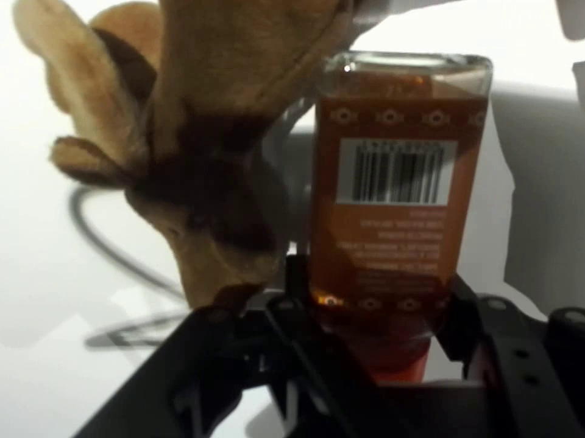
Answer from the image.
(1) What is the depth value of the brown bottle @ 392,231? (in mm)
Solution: About 119 millimetres from the camera.
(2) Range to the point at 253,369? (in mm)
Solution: It's about 117 millimetres away.
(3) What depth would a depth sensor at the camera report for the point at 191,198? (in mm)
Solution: Roughly 148 millimetres from the viewpoint.
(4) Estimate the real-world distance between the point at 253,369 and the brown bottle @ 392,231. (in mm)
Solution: Around 52 millimetres.
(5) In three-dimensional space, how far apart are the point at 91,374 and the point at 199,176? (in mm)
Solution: I get 173 millimetres.
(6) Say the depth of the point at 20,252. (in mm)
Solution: About 232 millimetres from the camera.
